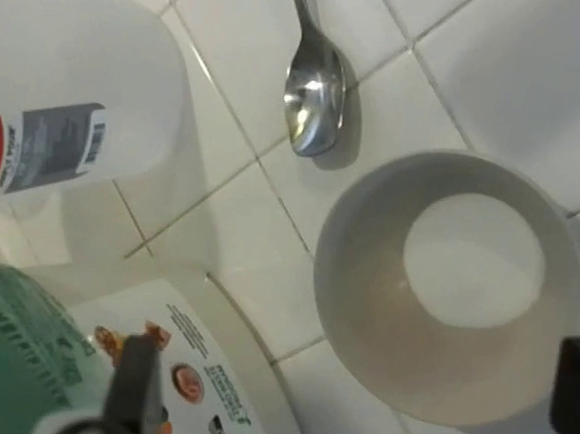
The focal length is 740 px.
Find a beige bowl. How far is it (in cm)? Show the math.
Position in the image: (459, 375)
Edge pixels: (388, 403), (508, 169)
Apparent size = √((508 - 388)² + (403 - 169)²) = 263 px
Actual size ≈ 12.8 cm
Depth = focal length × actual size / apparent size = 740 × 12.8 / 263 = 36.0 cm
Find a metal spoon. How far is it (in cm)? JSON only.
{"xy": [315, 75], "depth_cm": 39.0}
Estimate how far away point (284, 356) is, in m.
0.464
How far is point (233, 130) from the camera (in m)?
0.447
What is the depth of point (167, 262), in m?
0.455
